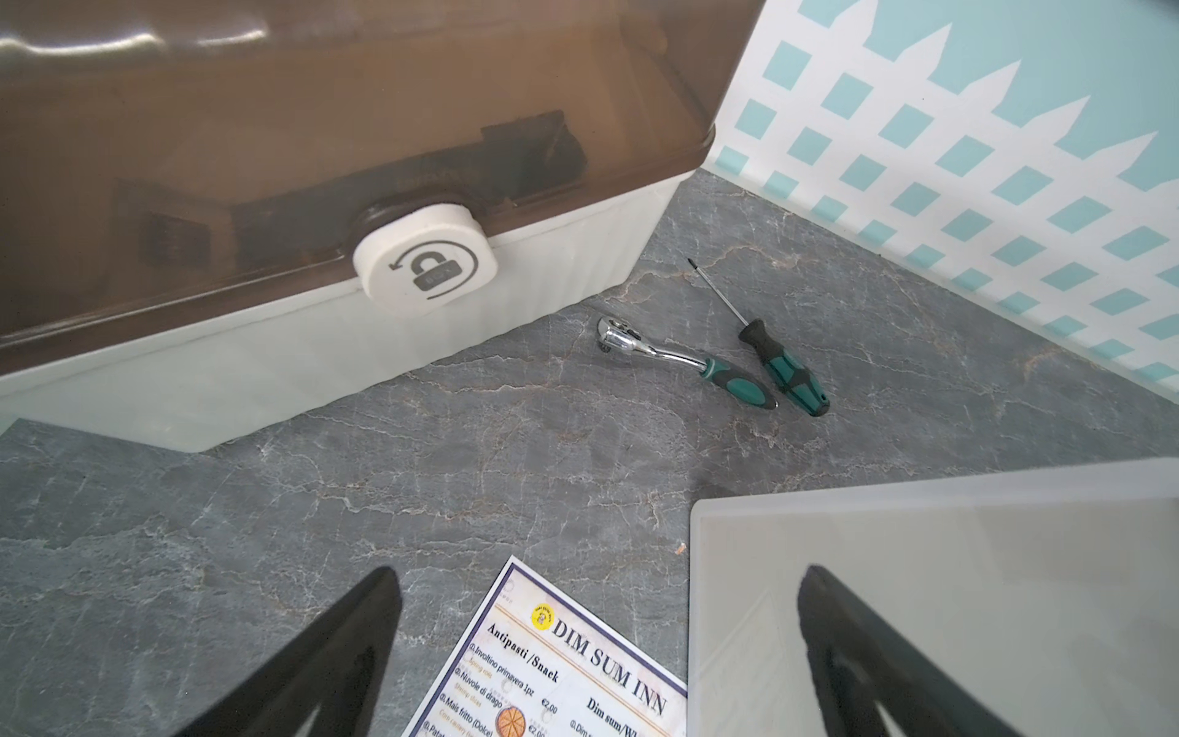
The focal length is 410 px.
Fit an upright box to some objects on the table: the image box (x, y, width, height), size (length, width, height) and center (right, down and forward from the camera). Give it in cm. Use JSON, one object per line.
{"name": "green ratchet wrench", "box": [597, 316, 180, 94], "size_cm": [14.6, 2.1, 2.2], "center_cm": [7.4, -0.1, 31.9]}
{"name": "green screwdriver", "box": [688, 259, 142, 158], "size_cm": [14.6, 2.0, 2.4], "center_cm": [13.5, -2.2, 34.0]}

